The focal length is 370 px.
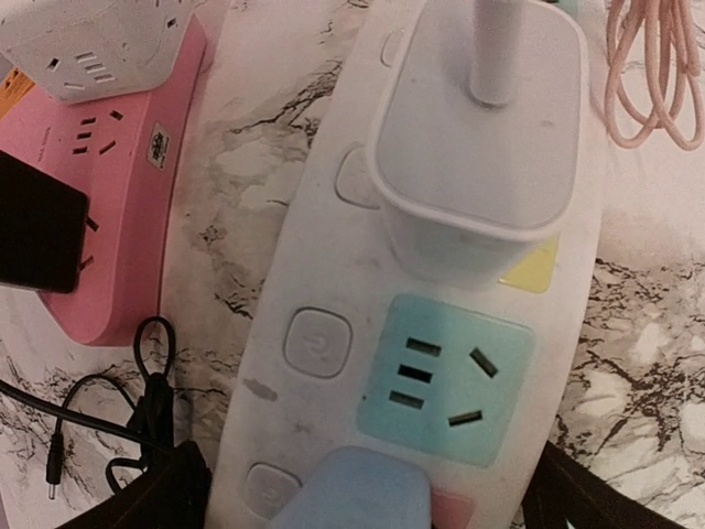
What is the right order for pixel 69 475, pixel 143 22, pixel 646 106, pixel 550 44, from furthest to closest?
pixel 69 475
pixel 646 106
pixel 143 22
pixel 550 44

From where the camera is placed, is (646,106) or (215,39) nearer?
(646,106)

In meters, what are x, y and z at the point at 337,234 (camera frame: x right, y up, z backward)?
(-0.005, 0.009, -0.085)

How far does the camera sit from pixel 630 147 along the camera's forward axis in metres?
0.104

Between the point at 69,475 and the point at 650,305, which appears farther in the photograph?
the point at 69,475

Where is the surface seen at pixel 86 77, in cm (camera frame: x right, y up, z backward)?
(-9.4, 6.7, -9.2)

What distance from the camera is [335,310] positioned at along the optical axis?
0.272ft

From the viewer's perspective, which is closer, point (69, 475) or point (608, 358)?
point (608, 358)

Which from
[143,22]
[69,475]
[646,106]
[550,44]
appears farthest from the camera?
[69,475]

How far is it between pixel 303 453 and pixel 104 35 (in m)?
0.127

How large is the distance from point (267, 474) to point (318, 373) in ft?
0.096

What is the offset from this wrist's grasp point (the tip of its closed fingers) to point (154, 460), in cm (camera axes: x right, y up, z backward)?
(-7.1, -1.1, -1.0)

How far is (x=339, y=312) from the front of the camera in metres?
0.083

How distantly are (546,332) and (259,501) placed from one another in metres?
0.080

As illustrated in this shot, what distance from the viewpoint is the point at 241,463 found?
80 mm

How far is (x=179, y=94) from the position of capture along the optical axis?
126 mm

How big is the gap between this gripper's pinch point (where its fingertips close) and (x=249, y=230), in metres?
0.085

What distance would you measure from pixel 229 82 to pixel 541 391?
6.26 inches

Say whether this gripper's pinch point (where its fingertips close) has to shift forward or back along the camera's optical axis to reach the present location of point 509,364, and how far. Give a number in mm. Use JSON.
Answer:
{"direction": "back", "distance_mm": 17}

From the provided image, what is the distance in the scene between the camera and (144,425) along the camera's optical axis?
0.336ft

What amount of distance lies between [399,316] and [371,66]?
66 mm

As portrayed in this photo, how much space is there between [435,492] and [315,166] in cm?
8.2

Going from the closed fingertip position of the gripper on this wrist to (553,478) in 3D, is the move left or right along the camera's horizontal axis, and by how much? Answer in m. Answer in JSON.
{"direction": "right", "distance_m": 0.046}

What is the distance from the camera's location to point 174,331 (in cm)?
12.6

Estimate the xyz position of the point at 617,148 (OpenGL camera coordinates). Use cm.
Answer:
(9.3, 4.5, -10.7)

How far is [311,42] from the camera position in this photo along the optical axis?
135 mm

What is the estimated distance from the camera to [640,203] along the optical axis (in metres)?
0.103
